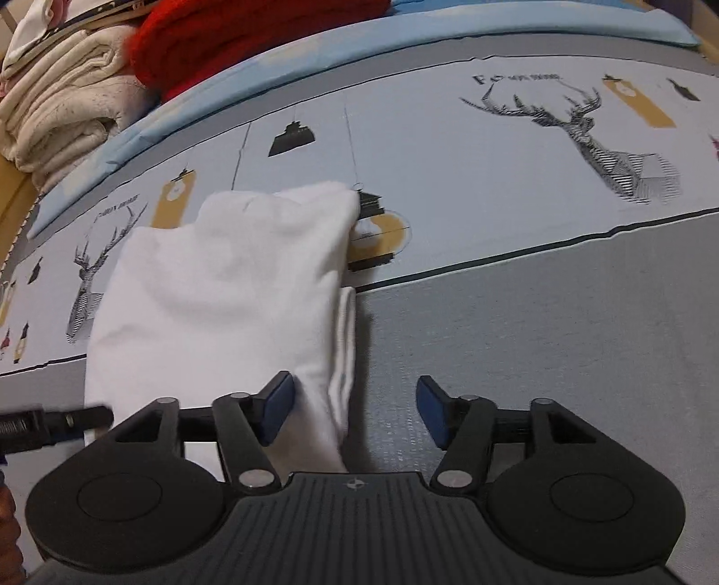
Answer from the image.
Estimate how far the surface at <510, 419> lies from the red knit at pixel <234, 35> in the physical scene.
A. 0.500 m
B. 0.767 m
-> B. 0.767 m
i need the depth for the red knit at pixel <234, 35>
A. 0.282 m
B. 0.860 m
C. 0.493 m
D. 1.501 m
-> C. 0.493 m
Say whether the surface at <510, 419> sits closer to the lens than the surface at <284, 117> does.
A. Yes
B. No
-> A. Yes
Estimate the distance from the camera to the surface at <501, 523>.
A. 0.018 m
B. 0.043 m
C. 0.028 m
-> B. 0.043 m
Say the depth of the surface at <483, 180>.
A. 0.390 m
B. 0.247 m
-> B. 0.247 m
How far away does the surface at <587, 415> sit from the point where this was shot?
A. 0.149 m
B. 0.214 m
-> A. 0.149 m
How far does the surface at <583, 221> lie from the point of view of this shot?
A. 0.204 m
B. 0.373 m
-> A. 0.204 m
